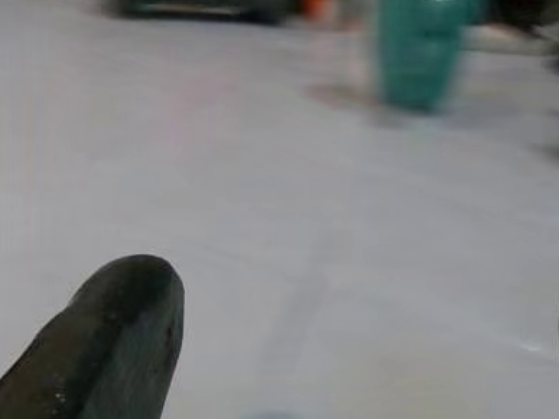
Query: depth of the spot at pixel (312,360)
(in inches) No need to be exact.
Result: Close to 6 inches.
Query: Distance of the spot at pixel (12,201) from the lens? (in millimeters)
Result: Approximately 229 millimeters.
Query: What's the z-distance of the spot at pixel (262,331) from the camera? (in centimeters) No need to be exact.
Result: Maybe 17 centimeters.
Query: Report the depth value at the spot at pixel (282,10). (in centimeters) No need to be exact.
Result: About 69 centimeters from the camera.
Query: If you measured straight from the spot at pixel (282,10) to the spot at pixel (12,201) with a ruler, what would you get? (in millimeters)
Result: About 521 millimeters apart.
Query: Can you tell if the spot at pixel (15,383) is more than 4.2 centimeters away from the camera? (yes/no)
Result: yes
